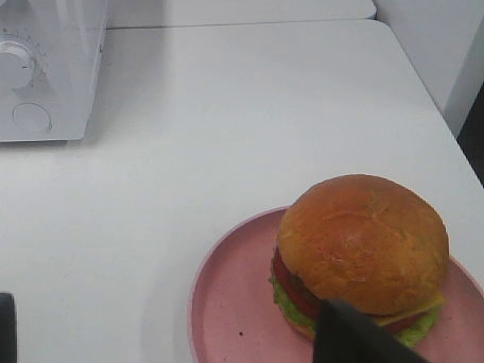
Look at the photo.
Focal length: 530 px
Prompt: Which way does the burger at pixel (x=363, y=256) travel if it's shoved inward, toward the photo's middle, right or left?
(a) right
(b) left
Response: b

Prompt: If this image were spun half a turn, would the gripper appear left of the burger at pixel (x=363, y=256)?
(a) yes
(b) no
Response: b

